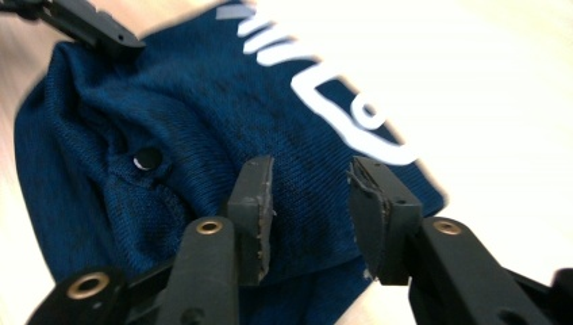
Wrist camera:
> Depth reading at the surface at (77, 30) in inches?
about 5 inches
> Give me the depth of the surface at (553, 88). Measure in inches.
about 9 inches
> Is it the case that the surface at (506, 187) is closer to the camera than the surface at (462, 31)? True or false?
true
